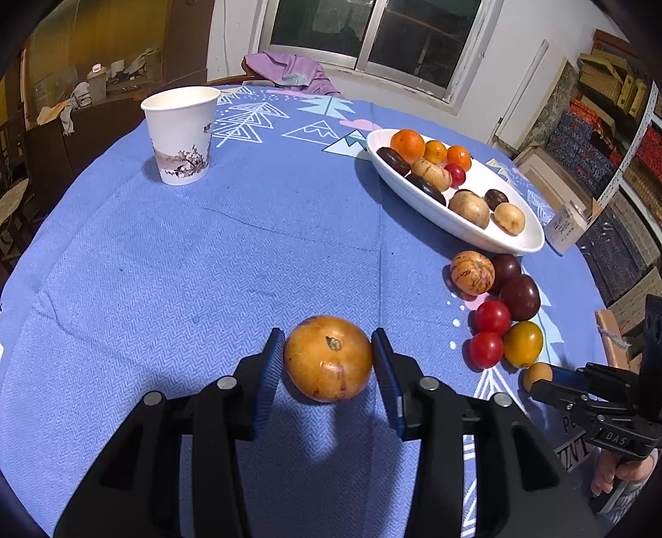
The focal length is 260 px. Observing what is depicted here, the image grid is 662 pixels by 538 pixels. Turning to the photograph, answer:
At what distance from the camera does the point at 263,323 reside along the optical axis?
145 millimetres

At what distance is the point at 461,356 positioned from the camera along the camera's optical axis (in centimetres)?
16.0

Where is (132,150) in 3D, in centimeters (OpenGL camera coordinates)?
(-24.1, 15.1, -21.8)

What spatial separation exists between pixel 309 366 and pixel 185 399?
0.178 feet

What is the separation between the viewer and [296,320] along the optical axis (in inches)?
5.96

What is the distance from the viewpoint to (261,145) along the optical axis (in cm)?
27.3

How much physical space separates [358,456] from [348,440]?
1.1 centimetres

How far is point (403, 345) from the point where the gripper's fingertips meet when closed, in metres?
0.058

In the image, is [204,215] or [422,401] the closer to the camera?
[422,401]

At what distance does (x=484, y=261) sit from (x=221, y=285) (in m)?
0.200

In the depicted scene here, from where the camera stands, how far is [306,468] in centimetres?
10.0

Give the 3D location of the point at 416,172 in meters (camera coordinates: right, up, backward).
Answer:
(0.093, 0.105, -0.239)

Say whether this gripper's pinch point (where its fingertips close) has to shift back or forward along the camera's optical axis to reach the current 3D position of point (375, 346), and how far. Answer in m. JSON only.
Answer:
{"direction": "back", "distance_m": 0.021}

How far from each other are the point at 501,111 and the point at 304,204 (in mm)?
1581

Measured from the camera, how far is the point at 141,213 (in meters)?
0.170

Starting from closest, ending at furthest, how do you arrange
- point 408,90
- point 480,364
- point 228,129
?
point 480,364
point 228,129
point 408,90

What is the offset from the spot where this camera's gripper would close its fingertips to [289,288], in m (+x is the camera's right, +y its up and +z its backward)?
(-0.025, 0.025, -0.034)

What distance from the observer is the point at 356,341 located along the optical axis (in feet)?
0.369

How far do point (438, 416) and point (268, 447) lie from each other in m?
0.088

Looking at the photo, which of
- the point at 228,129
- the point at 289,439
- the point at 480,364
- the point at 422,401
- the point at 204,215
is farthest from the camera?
the point at 228,129

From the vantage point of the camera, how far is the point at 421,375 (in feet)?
0.275

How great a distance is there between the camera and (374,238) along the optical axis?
20.9 cm

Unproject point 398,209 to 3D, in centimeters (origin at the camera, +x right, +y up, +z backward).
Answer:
(7.2, 6.4, -24.4)

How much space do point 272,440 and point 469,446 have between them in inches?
4.96

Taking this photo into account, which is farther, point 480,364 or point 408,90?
point 408,90

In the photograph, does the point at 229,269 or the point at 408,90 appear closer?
the point at 229,269

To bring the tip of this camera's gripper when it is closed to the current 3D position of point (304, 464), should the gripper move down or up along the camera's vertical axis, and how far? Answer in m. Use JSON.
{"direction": "down", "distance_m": 0.062}
